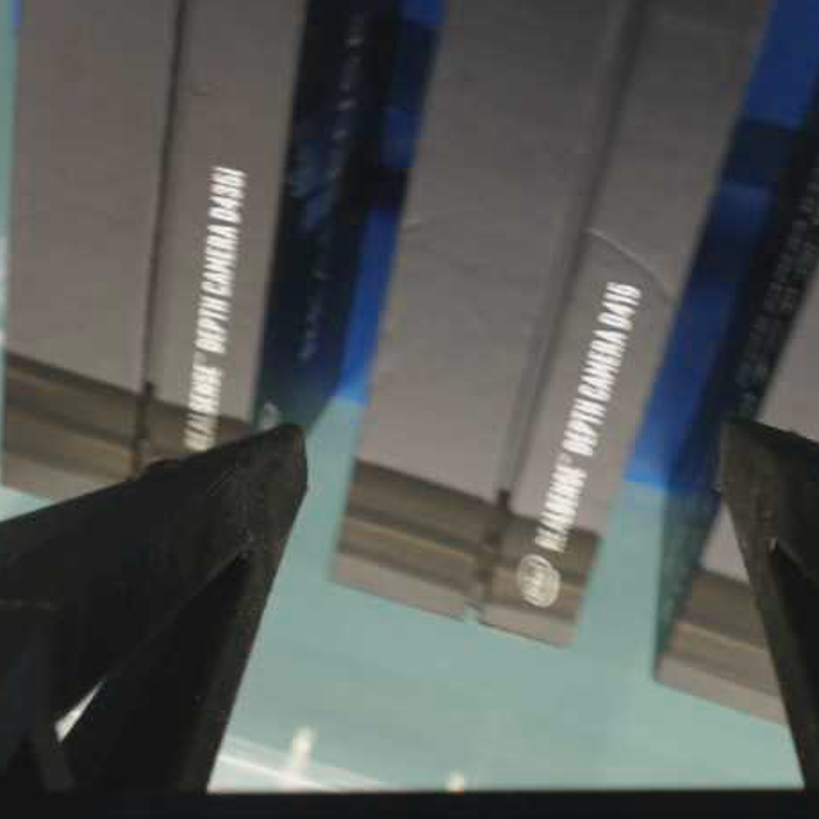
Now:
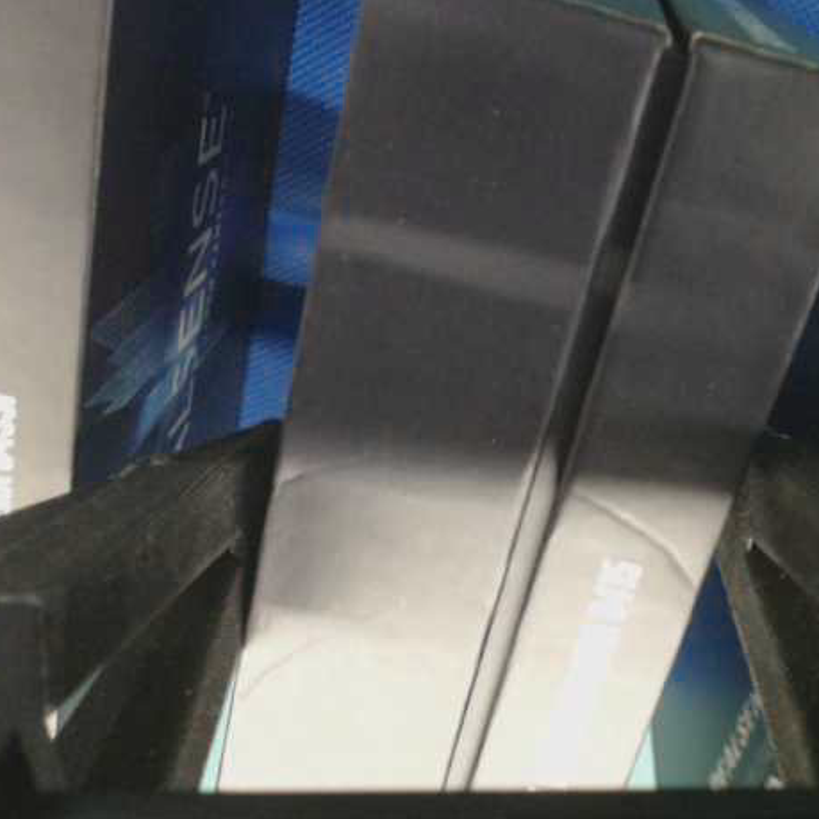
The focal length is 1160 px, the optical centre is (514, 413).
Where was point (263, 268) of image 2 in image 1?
[379, 157]
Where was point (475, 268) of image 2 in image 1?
[531, 79]
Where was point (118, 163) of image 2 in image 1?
[314, 23]
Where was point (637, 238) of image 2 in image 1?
[629, 61]
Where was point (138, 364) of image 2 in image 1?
[310, 172]
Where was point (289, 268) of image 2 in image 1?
[398, 153]
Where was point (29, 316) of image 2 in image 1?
[256, 117]
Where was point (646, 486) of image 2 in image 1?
[635, 230]
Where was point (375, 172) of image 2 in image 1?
[473, 16]
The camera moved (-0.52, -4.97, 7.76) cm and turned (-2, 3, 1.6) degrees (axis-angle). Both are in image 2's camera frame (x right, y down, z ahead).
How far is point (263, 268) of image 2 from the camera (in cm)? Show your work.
Match in image 1: (379, 157)
Lens distortion: small
Corrected for the turn = (379, 157) rotated by (2, -3, -1.6) degrees = (308, 117)
Shift in y = 117 - 268 = -151 px
Pixels from centre = 117 - 413 = -296 px
Depth = (focal length · move down - pixels from centre · move ahead) / shift = (1160 · (-4.97) - (-296) · 7.76) / (-151) = (-5765.2 - (-2296.96)) / (-151) = -3468.24 / (-151) = 23.0 cm
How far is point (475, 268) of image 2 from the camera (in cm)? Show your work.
Match in image 1: (531, 79)
Lens distortion: small
Corrected for the turn = (531, 79) rotated by (2, -3, -1.6) degrees = (460, 35)
Shift in y = 35 - 268 = -233 px
Pixels from centre = 35 - 413 = -378 px
Depth = (focal length · move down - pixels from centre · move ahead) / shift = (1160 · (-4.97) - (-378) · 7.76) / (-233) = (-5765.2 - (-2933.28)) / (-233) = -2831.92 / (-233) = 12.2 cm
